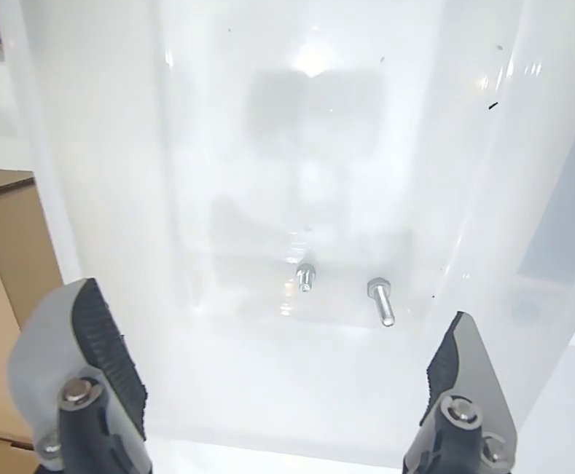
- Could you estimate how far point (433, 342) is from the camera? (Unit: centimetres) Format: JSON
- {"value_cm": 24.1}
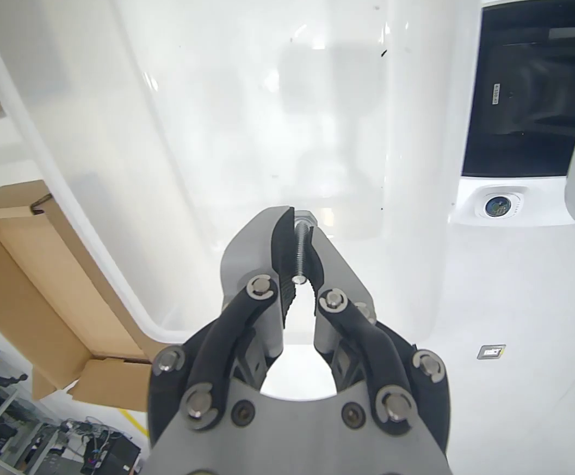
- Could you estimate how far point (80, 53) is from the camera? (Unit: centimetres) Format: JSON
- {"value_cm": 18.2}
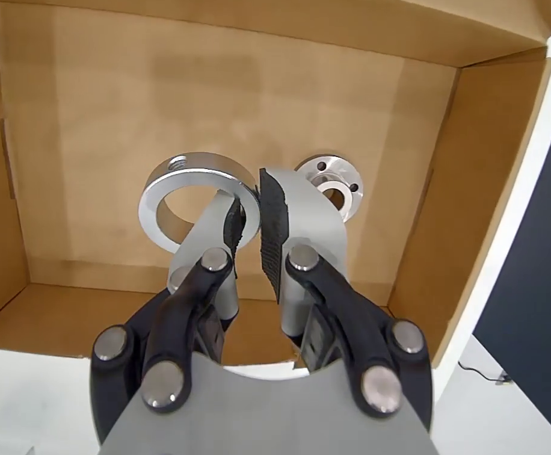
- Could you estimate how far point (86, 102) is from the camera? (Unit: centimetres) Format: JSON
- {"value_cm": 17.8}
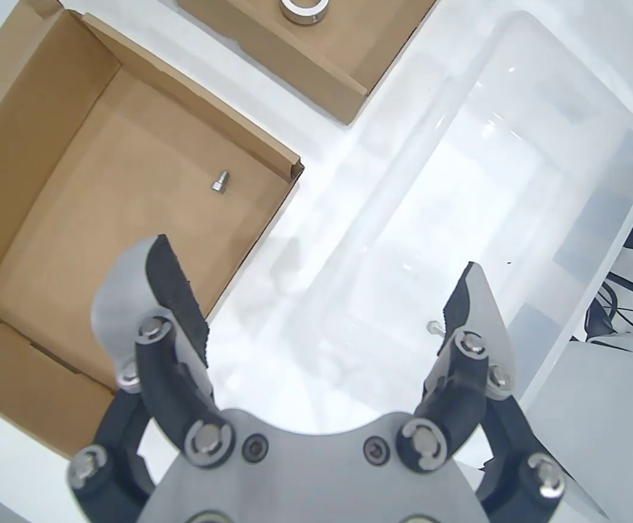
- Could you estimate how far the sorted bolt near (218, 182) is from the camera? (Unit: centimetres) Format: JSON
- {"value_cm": 27.3}
